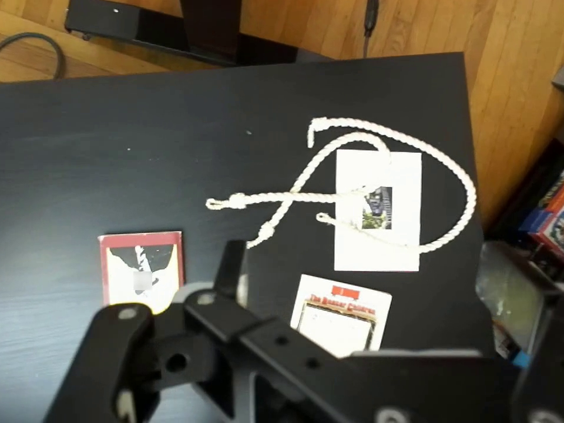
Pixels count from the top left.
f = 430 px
Query: When you look at this picture and think about how far things are from the camera, which would you say is nearer, the surface at column 53, row 171 or the surface at column 180, row 310?
Result: surface at column 180, row 310
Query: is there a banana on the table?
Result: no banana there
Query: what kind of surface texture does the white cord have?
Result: twisted, rope-like
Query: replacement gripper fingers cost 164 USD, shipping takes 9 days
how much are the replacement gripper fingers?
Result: The replacement gripper fingers cost 164 USD.
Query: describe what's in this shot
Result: A black gripper is over a dark table holding white rope pieces, a white sheet with a small picture on it, a red-bordered book-like item and a white cover with red lettering, with wood flooring around the table.
Query: Which object has the greater depth, the surface at column 536, row 30 or the surface at column 178, row 145?
Result: surface at column 536, row 30
Query: From this vantage point, how far off is the white rectangular paper sheet at column 381, row 215 (meters)? No need to be exact.
Result: 0.64
Query: Looking from the camera, how much further away is the surface at column 512, row 44 than the surface at column 247, row 67 (meters)? No need to be exact.
Result: 0.60
